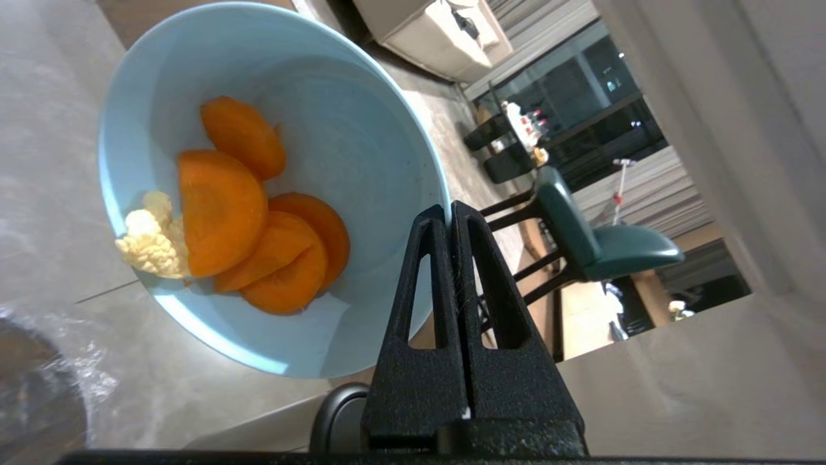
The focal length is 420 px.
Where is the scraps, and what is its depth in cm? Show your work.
Location: (252, 213)
Opposite edges: (178, 177), (332, 281)
Size in pixels = √((332 - 178)² + (281 - 177)²) = 186 px
Actual size ≈ 6.6 cm
Distance from the camera = focal length · actual size / size in pixels = 420 · 6.6 / 186 = 14.9 cm
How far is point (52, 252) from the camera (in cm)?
62.4
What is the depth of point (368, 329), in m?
0.153
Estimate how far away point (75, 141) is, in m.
0.737
